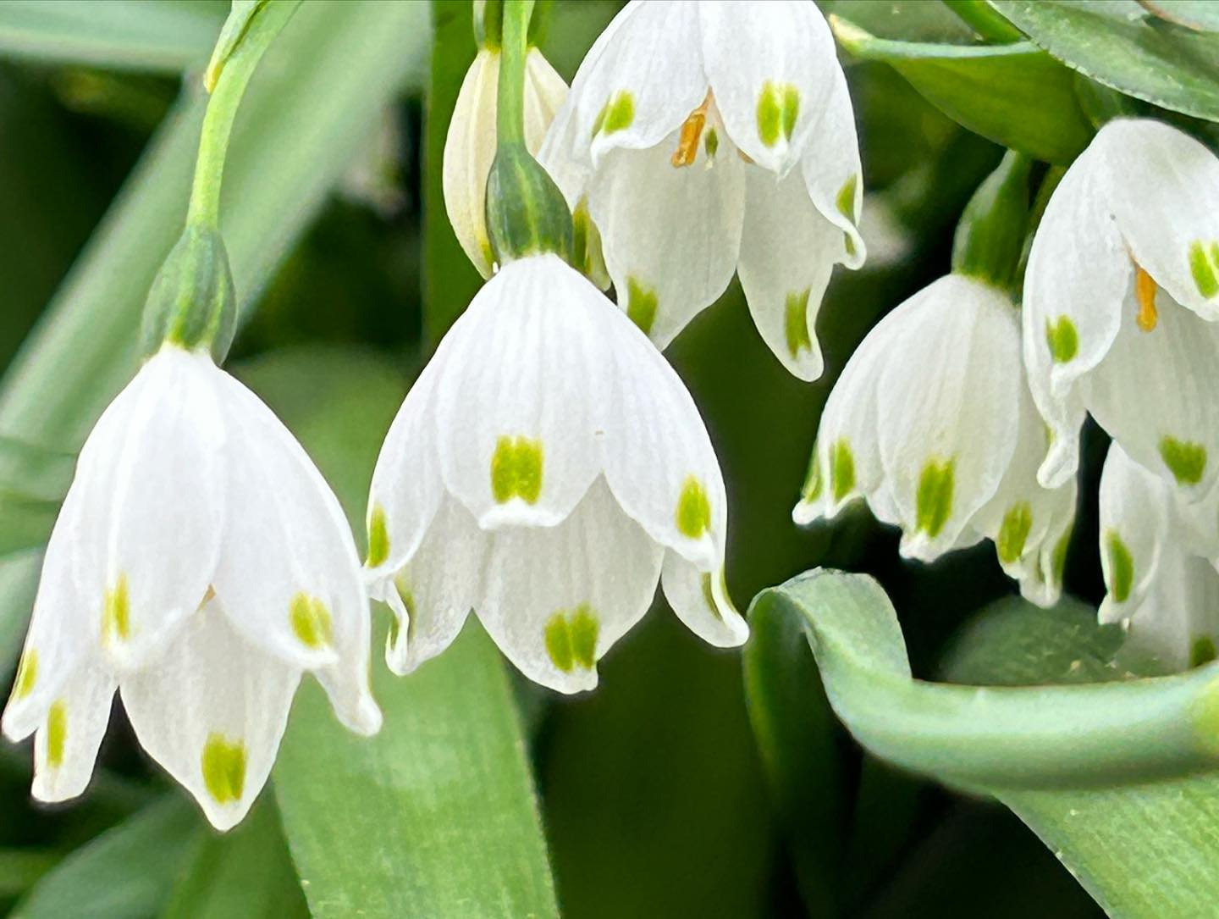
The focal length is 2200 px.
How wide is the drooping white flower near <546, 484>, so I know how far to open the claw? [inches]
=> 0.6 in
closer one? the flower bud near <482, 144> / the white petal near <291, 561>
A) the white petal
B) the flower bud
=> A)
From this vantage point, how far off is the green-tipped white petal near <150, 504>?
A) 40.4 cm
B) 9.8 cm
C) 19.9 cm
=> B)
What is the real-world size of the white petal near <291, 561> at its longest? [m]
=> 0.017 m
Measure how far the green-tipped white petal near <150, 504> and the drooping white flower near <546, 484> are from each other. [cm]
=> 1.8 cm
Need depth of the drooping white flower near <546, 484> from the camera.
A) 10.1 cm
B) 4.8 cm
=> A)
